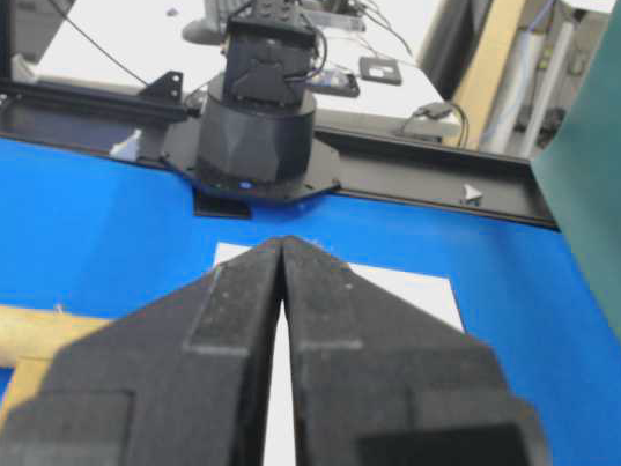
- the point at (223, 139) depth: 74.9 centimetres
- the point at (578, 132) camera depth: 76.7 centimetres
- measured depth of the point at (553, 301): 71.6 centimetres
